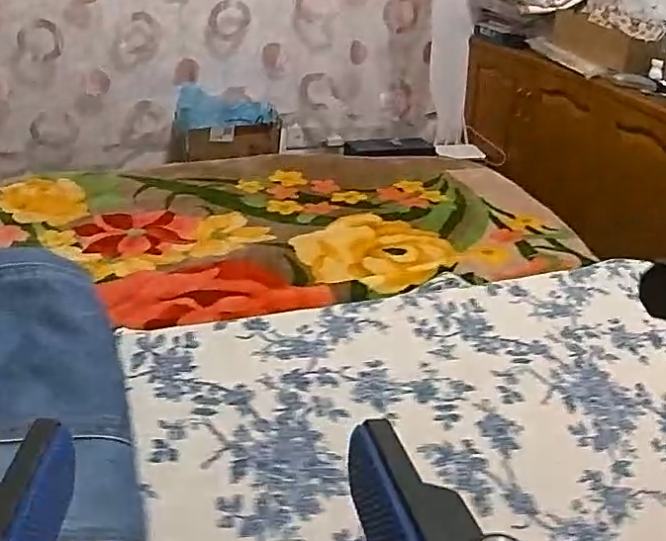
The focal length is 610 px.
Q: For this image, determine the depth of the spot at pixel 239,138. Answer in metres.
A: 1.85
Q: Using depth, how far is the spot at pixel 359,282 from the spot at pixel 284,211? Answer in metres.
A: 0.31
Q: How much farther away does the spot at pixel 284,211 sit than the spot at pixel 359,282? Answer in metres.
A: 0.23
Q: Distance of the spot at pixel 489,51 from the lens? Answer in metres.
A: 2.16
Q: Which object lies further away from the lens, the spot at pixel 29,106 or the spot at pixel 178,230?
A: spot at pixel 29,106
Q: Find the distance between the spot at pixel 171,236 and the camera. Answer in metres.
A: 1.13
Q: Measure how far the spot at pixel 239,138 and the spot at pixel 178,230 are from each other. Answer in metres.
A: 0.78
